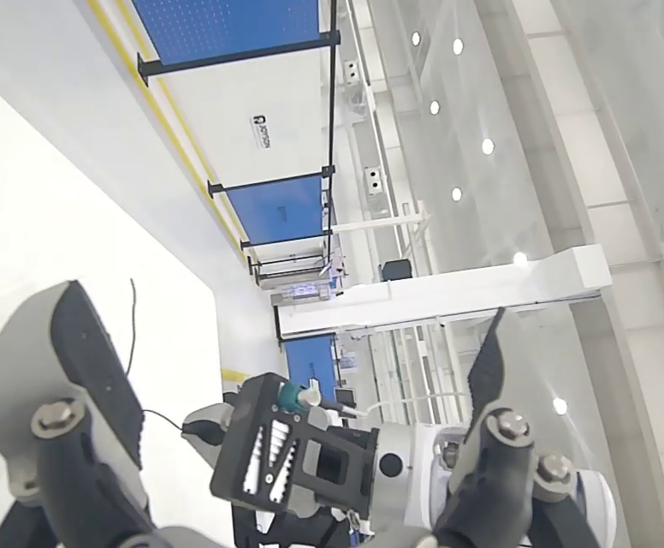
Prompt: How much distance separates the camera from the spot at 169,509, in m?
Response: 0.49 meters

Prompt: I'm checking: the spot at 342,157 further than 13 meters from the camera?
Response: no

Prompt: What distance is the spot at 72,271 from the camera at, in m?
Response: 0.36 meters

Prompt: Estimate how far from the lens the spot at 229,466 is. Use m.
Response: 0.19 meters

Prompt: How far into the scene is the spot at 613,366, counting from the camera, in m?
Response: 4.43 meters

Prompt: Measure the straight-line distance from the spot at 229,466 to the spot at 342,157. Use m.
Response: 6.15 meters

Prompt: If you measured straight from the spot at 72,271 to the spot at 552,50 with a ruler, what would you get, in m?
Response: 5.62 meters

